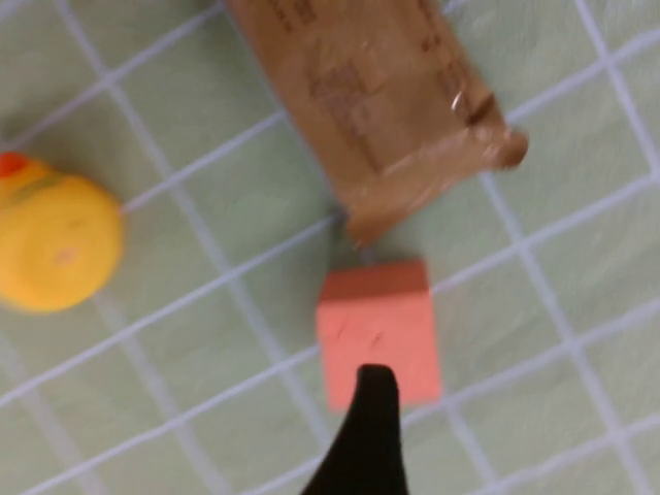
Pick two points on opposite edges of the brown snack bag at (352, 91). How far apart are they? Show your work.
Physical size ≈ 5.5 cm
Edge pixels: (296, 122), (455, 37)
Size in the image = sqrt((455 - 296)^2 + (122 - 37)^2) = 180 px
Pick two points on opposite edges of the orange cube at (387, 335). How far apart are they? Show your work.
Physical size ≈ 3.5 cm
Edge pixels: (319, 343), (434, 330)
Size in the image = sqrt((434 - 319)^2 + (343 - 330)^2) = 116 px
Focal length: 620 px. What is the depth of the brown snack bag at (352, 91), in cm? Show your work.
Distance = focal length * physical size / size in the image = 620 * 5.5 / 180 = 18.9 cm
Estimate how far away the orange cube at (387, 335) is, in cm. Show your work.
Distance = focal length * physical size / size in the image = 620 * 3.5 / 116 = 18.7 cm
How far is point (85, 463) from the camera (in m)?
0.247
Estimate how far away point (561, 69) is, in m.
0.199
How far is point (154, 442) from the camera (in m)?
0.242
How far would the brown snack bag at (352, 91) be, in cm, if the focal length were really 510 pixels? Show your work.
Distance = focal length * physical size / size in the image = 510 * 5.5 / 180 = 15.6 cm
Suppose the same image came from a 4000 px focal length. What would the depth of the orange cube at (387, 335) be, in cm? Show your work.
Distance = focal length * physical size / size in the image = 4000 * 3.5 / 116 = 120.7 cm
